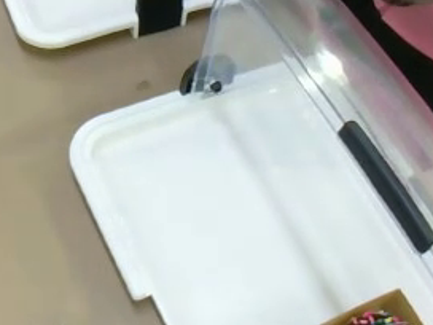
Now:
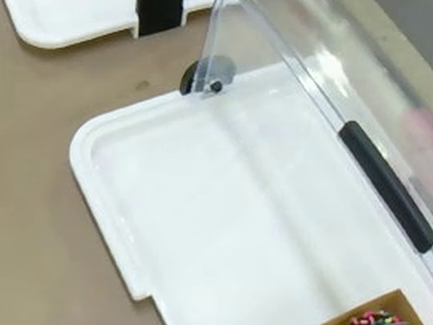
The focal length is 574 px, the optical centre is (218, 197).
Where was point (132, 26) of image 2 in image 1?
[132, 26]
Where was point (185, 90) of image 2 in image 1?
[185, 89]
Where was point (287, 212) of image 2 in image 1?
[287, 212]
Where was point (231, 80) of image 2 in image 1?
[231, 80]
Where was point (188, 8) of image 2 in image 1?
[188, 8]
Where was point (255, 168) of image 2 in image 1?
[255, 167]
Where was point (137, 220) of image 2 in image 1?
[137, 220]
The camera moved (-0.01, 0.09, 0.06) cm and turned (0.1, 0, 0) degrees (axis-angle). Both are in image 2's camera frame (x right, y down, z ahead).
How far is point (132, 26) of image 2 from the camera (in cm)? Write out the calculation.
Same point in image 1: (132, 26)
Lens distortion: too large to triangulate
Estimated depth: about 60.6 cm
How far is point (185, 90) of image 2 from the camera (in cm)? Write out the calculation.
Same point in image 1: (185, 89)
Lens distortion: small
Without the rotation = (185, 89) rotated by (-0.1, 0, 0) degrees = (185, 90)
Disparity in x = 185 - 185 = 0 px, too small to triangulate
Estimated depth: about 55.0 cm
